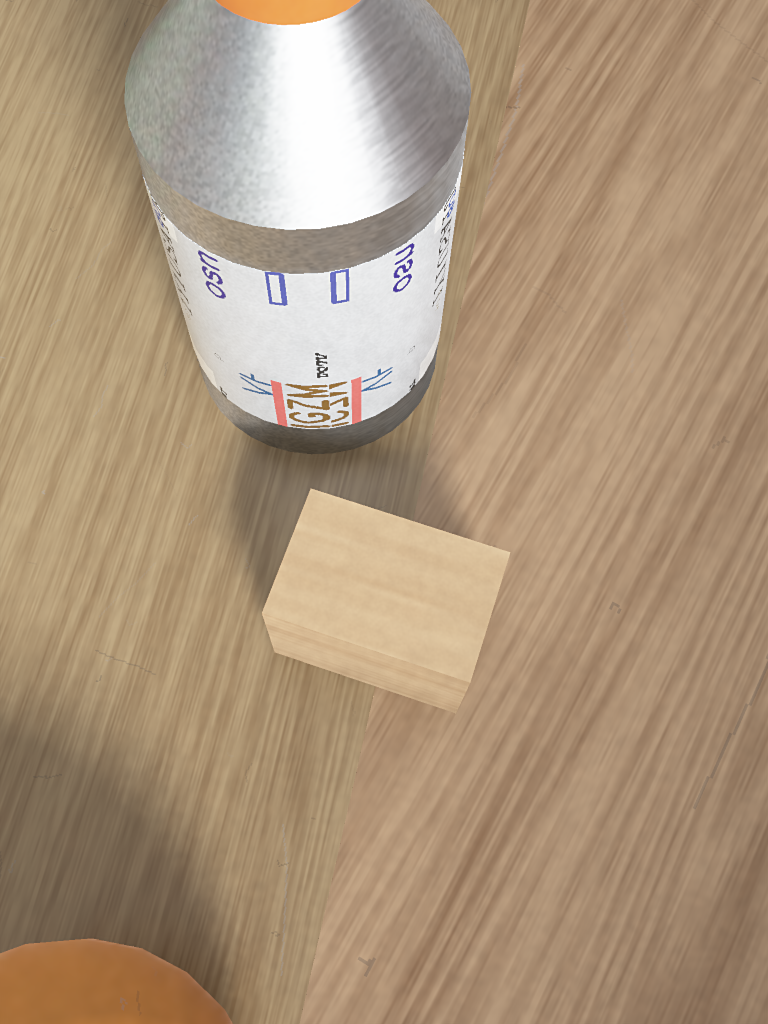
Is the surface at 630,930 less than 0.4 m from the camera? yes
When you look at this photo, can you tell me which of the two, the surface at 191,213 or the block seen at 384,600, is positioned farther away from the camera that took it? the block seen at 384,600
How far away from the viewer does the surface at 388,359 sit (m)? 0.232 m
So is the surface at 257,263 further from the camera than 0.1 m, would you say? yes
If you stretched a string from the block seen at 384,600 straight to the surface at 630,930, how long would it be (m)? 0.091 m
From where the camera stands, is the surface at 21,497 or the surface at 338,297 closer? the surface at 338,297
